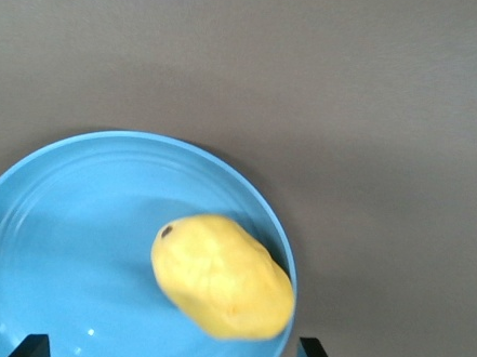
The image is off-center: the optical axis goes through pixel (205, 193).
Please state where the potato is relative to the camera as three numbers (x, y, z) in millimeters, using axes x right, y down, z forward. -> (9, 42, 211)
